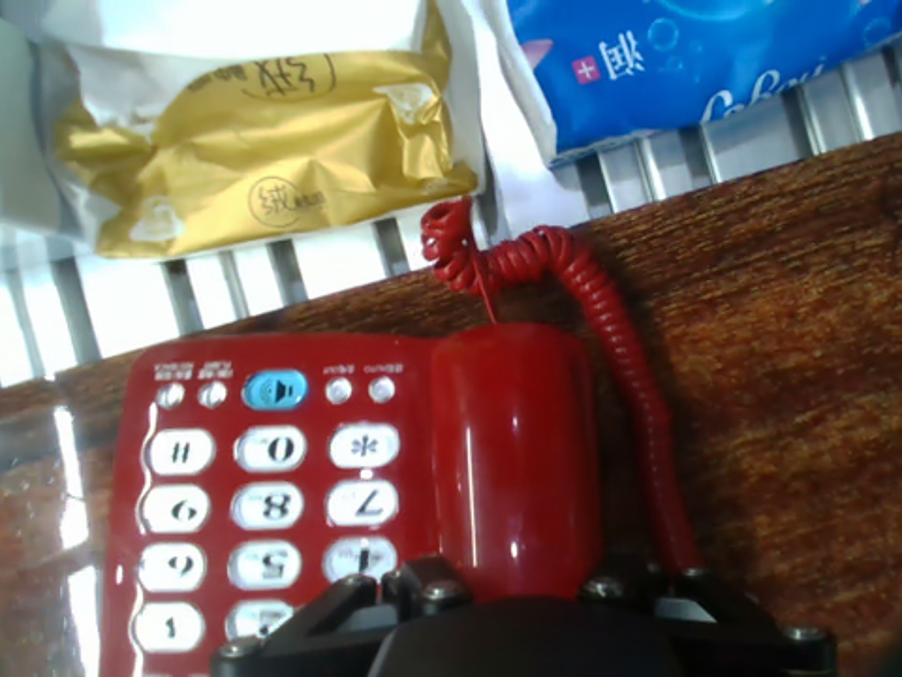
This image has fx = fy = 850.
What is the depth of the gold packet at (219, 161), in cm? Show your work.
True size ≈ 12.3 cm
Endpoints: (96, 193), (444, 103)
Size in the image = √((444 - 96)² + (193 - 103)²) = 359 px
Depth = focal length × true size / size in the image = 850 × 12.3 / 359 = 29.1 cm
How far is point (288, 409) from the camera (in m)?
0.288
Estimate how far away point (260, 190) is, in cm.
28.8
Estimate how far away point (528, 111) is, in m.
0.303
